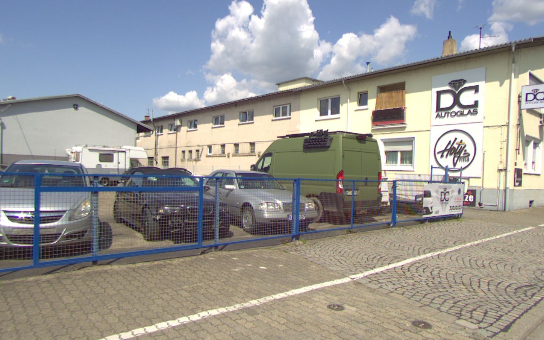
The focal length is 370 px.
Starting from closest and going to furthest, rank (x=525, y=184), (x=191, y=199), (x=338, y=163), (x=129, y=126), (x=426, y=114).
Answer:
1. (x=191, y=199)
2. (x=338, y=163)
3. (x=525, y=184)
4. (x=426, y=114)
5. (x=129, y=126)

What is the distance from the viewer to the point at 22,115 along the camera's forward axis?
28.4 metres

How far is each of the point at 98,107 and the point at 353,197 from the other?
28489 mm

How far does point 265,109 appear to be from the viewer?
29.6m

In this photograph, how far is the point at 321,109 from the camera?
85.7 feet

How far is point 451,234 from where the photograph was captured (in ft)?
30.8

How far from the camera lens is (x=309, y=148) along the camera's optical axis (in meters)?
11.1

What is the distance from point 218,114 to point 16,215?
29.9 meters

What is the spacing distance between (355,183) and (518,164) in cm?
1094

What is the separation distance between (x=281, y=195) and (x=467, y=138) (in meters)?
13.8

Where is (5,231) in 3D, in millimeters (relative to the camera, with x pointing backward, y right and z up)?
(-4320, -3188, -710)

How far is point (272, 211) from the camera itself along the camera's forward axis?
8.22 metres

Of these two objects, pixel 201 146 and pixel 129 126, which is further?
pixel 201 146

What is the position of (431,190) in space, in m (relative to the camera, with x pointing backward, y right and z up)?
(-11.69, 4.89, -0.60)

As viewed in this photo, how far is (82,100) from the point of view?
31.3 metres

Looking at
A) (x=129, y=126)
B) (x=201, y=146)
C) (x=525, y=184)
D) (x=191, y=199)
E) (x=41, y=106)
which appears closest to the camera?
(x=191, y=199)

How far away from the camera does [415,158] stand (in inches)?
811

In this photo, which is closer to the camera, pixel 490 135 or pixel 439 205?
pixel 439 205

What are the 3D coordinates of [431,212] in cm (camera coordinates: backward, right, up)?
(-1182, 494, -128)

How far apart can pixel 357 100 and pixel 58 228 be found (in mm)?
20445

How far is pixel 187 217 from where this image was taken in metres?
7.09

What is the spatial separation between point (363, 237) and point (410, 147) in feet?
45.7

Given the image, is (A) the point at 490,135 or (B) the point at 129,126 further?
(B) the point at 129,126
